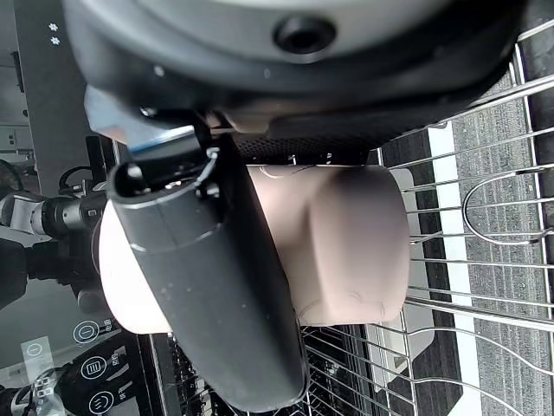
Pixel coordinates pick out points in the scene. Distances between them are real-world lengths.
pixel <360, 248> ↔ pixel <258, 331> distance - 52 mm
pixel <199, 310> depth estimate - 67 mm
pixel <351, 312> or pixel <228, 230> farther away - pixel <351, 312>
